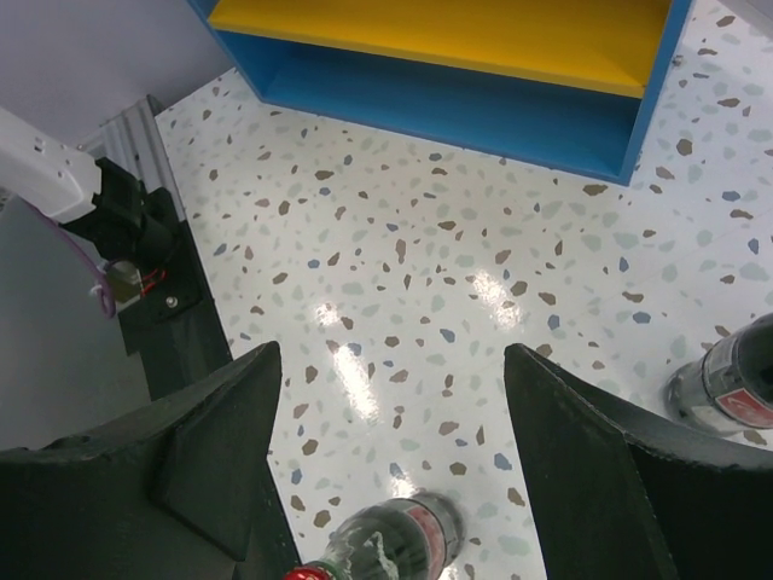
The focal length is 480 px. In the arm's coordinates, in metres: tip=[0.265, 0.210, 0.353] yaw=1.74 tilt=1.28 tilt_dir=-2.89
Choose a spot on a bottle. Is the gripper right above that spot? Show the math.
Bottle: pixel (399, 538)
Spot straight below the gripper: (483, 446)
Offset right in the picture ≈ -0.034 m
Offset up in the picture ≈ -0.065 m
Picture right, in the arm's axes = (cos(yaw), sin(yaw)) = (cos(1.74), sin(1.74)) = (-0.168, 0.986)
Picture up, in the arm's axes = (-sin(yaw), cos(yaw)) = (-0.986, -0.168)
Move = offset right × picture right + offset up × picture up = -0.034 × (-0.168, 0.986) + (-0.065) × (-0.986, -0.168) = (0.070, -0.023) m
New position = tip + move = (0.265, 0.210) + (0.070, -0.023) = (0.335, 0.187) m
Distance to move = √(0.070² + (-0.023)²) = 0.074 m
Lined up (within 0.02 m)? 0.074 ≥ 0.02, so no
